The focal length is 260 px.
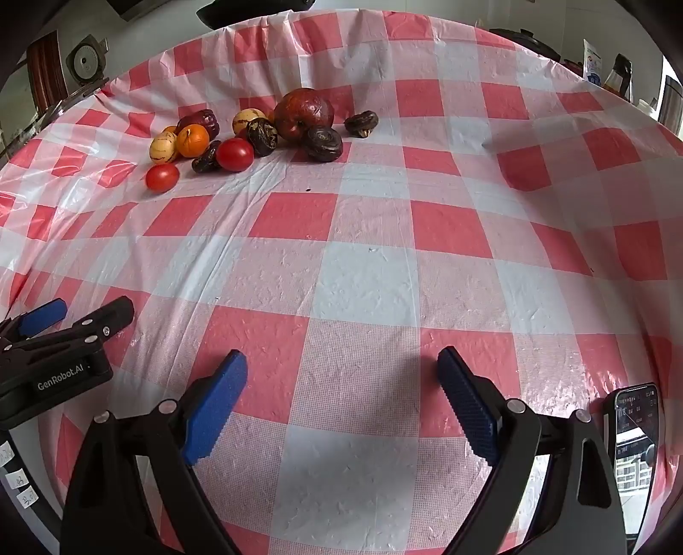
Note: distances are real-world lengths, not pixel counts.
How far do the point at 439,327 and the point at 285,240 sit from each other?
0.110m

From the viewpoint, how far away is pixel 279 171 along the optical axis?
0.227 meters

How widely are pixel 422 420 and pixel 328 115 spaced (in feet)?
0.907

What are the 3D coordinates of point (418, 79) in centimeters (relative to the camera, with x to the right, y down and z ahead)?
(9.2, -25.0, 24.1)

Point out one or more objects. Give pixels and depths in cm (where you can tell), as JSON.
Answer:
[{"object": "pomegranate", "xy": [304, 114], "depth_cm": 22.1}, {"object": "phone", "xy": [634, 448]}]

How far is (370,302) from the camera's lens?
139 mm

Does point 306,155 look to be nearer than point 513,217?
No

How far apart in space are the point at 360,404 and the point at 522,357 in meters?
0.092

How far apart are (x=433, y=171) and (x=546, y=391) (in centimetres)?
20.8

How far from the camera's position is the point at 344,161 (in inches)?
9.27

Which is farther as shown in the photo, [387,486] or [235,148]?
[235,148]

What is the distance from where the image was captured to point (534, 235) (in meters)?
0.173

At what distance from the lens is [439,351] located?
0.122 m

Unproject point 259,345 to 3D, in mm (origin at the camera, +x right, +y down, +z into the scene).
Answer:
(-42, 31, 125)

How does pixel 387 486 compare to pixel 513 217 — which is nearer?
pixel 387 486

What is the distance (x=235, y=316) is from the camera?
13.5 centimetres

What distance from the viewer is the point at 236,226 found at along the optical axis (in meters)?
0.180

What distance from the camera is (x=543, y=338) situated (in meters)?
0.121
